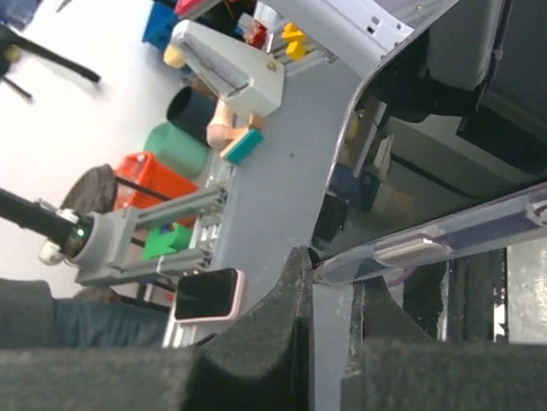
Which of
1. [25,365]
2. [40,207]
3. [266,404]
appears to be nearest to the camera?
[25,365]

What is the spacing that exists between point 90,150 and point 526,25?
2789mm

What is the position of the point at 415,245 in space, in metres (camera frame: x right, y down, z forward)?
(0.032, 0.009, 0.105)

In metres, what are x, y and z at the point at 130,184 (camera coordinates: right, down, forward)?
(-0.514, -0.077, 1.916)

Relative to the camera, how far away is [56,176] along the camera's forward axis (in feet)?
8.58

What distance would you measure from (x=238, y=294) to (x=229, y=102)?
0.35 metres

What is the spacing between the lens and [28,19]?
266.3 centimetres

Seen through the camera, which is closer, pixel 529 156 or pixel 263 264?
pixel 529 156

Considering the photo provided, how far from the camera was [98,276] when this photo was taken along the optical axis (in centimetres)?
105.3

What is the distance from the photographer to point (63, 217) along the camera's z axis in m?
1.06

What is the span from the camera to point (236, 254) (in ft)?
2.64

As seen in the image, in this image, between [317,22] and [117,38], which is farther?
[117,38]

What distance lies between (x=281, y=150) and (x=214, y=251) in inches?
7.98

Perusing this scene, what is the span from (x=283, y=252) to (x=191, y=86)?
2040 mm

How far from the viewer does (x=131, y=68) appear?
2.84 m

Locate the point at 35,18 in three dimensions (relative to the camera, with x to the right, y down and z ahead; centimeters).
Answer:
(-115.0, -91.9, 262.7)

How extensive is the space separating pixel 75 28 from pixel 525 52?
294.8 cm

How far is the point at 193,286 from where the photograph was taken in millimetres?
816

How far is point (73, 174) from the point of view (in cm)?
265.5

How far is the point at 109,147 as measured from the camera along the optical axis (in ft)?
9.03

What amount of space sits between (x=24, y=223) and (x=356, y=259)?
3.460 ft

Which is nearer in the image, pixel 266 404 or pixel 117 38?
pixel 266 404

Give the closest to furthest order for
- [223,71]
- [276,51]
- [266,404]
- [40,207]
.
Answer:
[266,404], [223,71], [276,51], [40,207]
